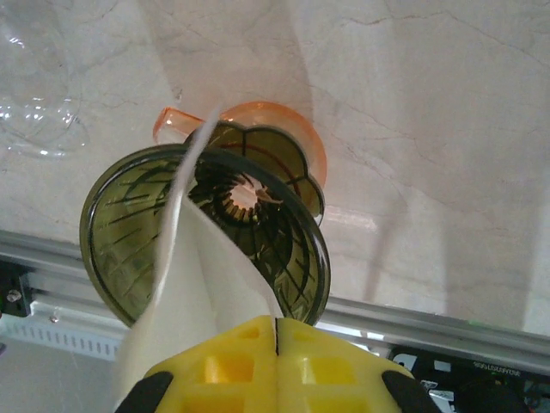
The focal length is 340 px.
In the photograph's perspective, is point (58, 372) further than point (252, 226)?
Yes

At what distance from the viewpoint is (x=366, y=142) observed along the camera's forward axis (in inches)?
10.56

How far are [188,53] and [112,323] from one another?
30.8cm

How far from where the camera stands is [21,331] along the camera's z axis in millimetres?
418

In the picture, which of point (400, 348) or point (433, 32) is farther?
point (400, 348)

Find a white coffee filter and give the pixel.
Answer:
(189, 292)

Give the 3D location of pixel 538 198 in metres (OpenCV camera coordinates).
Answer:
(0.213, -0.007, 0.266)

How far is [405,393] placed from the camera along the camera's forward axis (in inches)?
2.20

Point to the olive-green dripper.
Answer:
(284, 249)

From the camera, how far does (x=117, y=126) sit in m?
0.293

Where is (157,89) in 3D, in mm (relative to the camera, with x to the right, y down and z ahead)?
(-93, -96, 276)

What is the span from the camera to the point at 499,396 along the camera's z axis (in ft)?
1.033

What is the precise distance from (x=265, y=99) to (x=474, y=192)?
184 mm

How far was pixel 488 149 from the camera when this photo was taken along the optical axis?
0.257 m

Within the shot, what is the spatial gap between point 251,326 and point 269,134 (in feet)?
0.398

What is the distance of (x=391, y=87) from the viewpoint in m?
0.250

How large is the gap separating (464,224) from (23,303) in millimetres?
468

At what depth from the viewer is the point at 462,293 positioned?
30.9 cm

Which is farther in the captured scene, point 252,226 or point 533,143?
point 533,143
